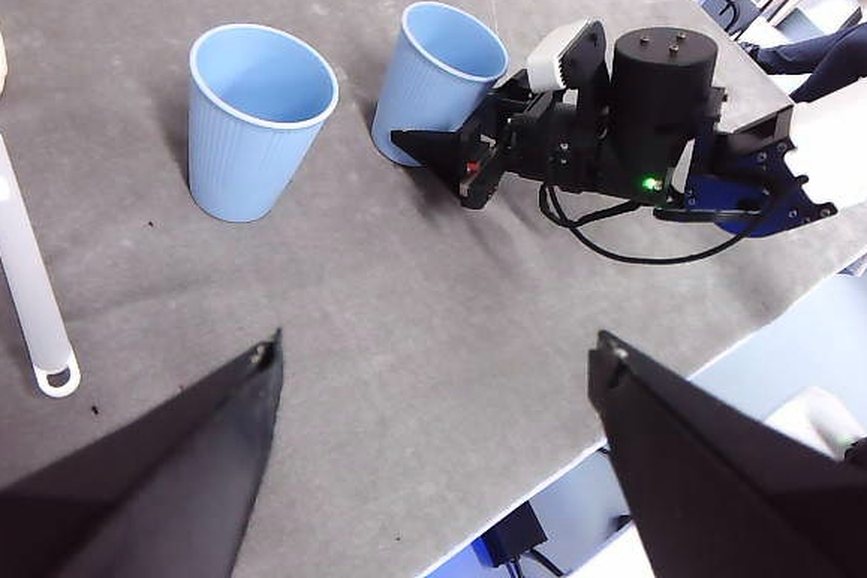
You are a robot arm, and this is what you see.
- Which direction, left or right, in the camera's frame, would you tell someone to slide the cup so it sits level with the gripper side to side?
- Right
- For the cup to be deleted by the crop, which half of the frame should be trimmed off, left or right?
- Left
